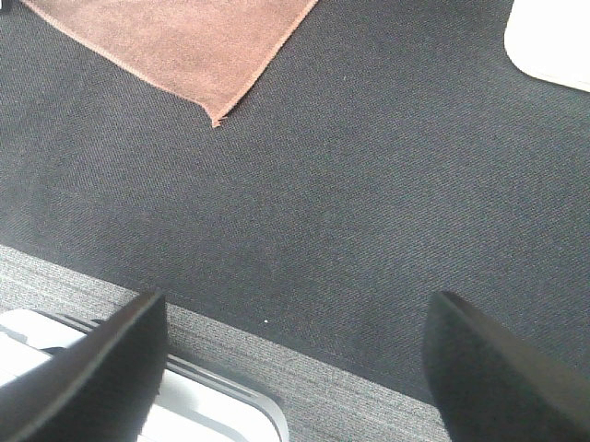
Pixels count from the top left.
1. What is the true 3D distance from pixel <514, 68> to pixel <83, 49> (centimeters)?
Around 33.2 cm
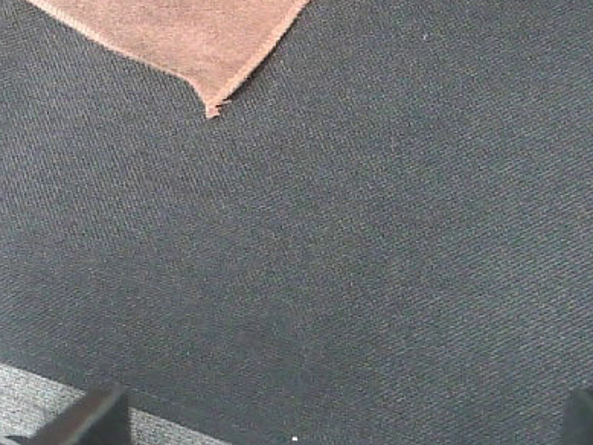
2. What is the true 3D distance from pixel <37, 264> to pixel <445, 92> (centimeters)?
Around 19.3 cm
